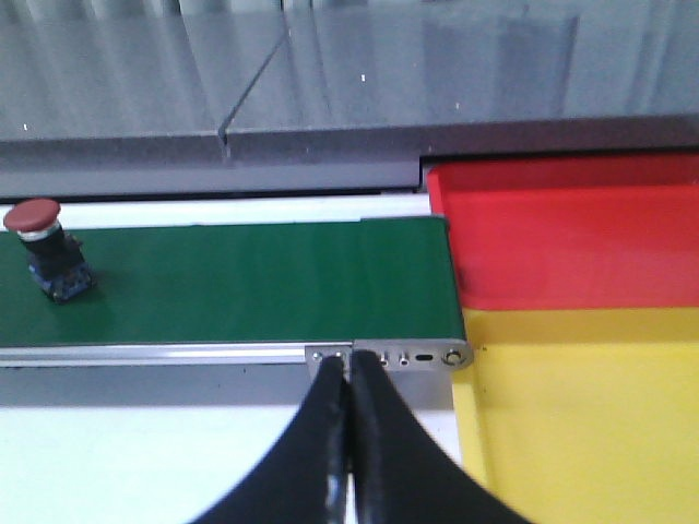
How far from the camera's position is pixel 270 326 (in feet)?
1.251

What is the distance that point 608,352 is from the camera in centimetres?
42.4

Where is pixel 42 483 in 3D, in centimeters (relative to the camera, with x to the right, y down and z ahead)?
(-21.0, 16.2, 37.5)

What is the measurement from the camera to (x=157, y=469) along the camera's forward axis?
37.6 cm

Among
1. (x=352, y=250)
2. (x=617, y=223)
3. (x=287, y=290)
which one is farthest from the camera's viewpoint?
(x=617, y=223)

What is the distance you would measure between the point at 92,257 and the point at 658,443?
0.456m

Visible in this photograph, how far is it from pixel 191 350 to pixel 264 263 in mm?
97

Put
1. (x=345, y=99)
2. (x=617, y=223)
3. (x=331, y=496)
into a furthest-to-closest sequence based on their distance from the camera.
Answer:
(x=345, y=99), (x=617, y=223), (x=331, y=496)

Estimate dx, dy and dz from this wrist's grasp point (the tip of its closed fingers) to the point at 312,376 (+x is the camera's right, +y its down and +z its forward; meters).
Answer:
(-0.027, 0.058, 0.265)

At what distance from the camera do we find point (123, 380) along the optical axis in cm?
44.4

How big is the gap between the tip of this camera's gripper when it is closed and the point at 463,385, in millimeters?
278

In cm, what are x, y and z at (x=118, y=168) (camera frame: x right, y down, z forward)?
(-26.8, -9.5, 63.7)

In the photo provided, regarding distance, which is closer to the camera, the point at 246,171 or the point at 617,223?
the point at 617,223

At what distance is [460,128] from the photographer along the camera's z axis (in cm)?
57.4

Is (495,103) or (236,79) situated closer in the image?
(495,103)

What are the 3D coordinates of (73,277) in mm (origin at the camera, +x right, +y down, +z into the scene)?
(-212, 22, 421)

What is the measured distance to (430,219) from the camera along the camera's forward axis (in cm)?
47.1

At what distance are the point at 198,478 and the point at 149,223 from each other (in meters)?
0.345

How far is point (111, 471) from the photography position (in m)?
0.378

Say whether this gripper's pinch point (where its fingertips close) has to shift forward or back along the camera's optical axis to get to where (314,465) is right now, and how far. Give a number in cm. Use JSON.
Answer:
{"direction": "back", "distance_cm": 4.4}

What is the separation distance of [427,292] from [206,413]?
0.191m

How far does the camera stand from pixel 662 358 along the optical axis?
1.361 feet

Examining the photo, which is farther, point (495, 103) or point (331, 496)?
point (495, 103)

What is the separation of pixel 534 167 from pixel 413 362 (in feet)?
1.101

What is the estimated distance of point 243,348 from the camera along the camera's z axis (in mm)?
374

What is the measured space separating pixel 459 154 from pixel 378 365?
1.718 ft

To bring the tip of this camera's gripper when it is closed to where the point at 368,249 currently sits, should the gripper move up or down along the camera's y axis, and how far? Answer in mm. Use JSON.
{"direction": "up", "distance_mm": 32}
